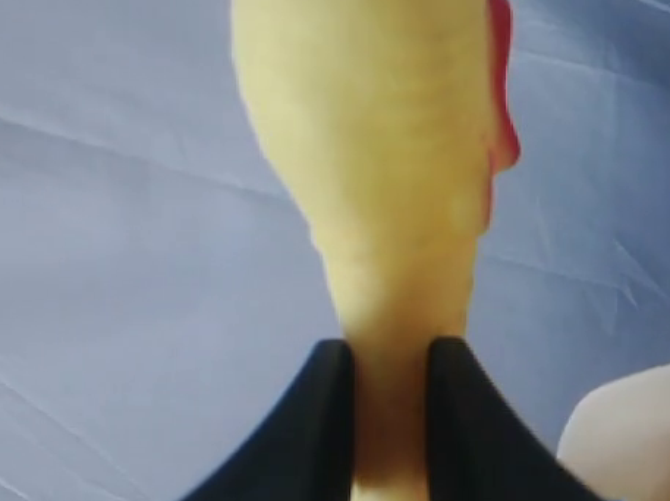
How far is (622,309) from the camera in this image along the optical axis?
2.095 feet

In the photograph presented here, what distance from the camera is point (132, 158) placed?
22.46 inches

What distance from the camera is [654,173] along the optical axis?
682 millimetres

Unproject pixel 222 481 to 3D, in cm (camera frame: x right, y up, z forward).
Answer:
(-1.2, -2.4, 7.9)

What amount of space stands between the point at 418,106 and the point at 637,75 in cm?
69.1

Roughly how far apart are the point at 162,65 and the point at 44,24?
92mm

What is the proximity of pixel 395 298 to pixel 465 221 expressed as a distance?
1.6 centimetres

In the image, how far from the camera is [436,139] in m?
0.103

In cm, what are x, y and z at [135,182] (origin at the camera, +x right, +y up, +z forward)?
(-15.3, 5.3, 56.6)

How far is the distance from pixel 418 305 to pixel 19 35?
0.559 meters

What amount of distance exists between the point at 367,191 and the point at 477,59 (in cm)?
2.5

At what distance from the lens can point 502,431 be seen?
0.087m

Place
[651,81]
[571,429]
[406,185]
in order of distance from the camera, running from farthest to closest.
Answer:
[651,81], [571,429], [406,185]

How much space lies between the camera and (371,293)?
0.356 ft

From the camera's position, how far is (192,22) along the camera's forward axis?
0.614 m

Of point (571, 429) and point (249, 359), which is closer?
point (571, 429)

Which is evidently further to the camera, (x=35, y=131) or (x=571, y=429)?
(x=35, y=131)

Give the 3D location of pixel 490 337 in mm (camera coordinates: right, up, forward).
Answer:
(130, -73, 603)

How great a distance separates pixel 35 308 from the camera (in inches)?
20.65

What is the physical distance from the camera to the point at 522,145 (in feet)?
2.164

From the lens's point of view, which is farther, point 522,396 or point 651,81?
point 651,81

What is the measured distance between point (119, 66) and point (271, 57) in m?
0.531

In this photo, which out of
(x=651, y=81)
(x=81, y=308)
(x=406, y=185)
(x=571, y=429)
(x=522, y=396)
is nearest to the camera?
(x=406, y=185)
